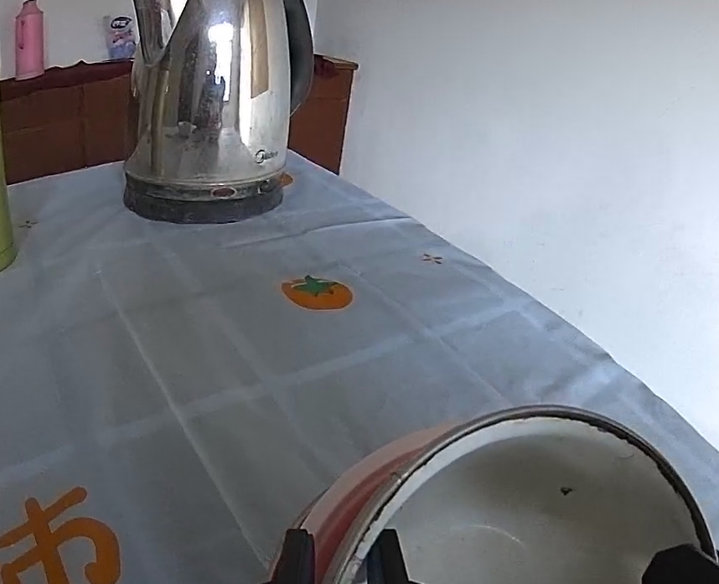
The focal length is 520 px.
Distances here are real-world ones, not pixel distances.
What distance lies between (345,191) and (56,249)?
0.307 metres

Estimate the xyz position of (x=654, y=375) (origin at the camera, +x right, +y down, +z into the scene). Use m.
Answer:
(0.905, 0.208, 1.380)

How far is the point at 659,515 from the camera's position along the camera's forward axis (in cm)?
10.7

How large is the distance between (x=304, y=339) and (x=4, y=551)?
20.8 centimetres

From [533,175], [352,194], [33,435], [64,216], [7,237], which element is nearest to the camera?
[33,435]

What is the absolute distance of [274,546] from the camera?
188mm

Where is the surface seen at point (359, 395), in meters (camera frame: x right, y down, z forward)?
(0.000, 0.056, 0.278)

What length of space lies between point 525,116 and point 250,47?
56.68 inches

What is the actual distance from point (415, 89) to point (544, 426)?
211.3 cm

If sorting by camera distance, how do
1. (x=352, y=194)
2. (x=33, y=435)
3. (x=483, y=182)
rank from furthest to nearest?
1. (x=483, y=182)
2. (x=352, y=194)
3. (x=33, y=435)

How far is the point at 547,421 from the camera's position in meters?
0.115

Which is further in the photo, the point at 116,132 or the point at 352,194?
the point at 116,132

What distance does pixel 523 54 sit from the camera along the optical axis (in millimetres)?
1574

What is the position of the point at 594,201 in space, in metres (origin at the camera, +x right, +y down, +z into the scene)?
(0.724, -0.313, 1.483)

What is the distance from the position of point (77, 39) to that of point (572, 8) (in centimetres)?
194.7

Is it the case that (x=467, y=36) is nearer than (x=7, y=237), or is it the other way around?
(x=7, y=237)

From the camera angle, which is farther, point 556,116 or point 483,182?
point 483,182

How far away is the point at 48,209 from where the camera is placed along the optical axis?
444 mm

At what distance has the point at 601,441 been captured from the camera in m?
0.113

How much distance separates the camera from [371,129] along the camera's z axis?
2.312 metres

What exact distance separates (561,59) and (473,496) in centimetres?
169.7

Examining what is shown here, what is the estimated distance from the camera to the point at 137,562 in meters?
0.168

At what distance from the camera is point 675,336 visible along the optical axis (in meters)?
1.313
